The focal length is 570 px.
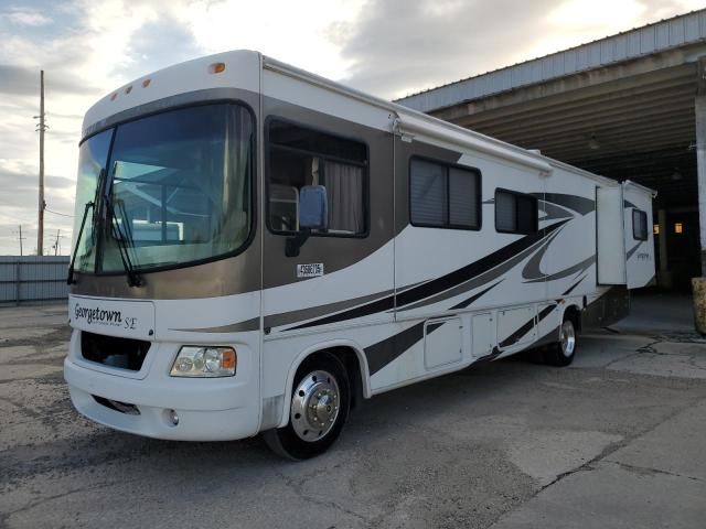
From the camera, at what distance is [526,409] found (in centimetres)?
584

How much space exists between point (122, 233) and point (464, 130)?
3.56 meters

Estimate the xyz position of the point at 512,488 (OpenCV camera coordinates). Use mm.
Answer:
(1060, 1493, 3816)

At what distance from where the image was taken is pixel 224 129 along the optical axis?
3.80 meters

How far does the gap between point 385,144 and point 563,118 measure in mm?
10829

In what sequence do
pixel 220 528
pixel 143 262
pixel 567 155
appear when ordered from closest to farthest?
pixel 220 528 < pixel 143 262 < pixel 567 155

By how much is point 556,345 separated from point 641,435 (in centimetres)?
313

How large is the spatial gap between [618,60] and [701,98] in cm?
188

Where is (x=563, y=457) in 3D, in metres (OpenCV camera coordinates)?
(1.61, 1.48, 4.39)

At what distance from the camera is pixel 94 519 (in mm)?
3428

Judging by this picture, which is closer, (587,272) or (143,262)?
(143,262)

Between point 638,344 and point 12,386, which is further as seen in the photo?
point 638,344

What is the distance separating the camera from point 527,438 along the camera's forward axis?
488 centimetres

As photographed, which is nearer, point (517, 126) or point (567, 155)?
point (517, 126)

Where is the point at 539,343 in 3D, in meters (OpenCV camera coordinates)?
(2.38, 1.01, 7.32)

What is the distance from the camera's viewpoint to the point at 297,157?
4211 millimetres

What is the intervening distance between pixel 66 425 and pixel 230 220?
9.78 ft

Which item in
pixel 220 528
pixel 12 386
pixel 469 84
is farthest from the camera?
pixel 469 84

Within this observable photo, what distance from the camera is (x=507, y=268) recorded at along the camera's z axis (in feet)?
21.6

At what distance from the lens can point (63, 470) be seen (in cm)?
424

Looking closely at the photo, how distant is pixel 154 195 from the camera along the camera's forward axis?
13.2ft

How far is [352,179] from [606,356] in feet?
20.8

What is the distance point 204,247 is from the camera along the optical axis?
12.3ft
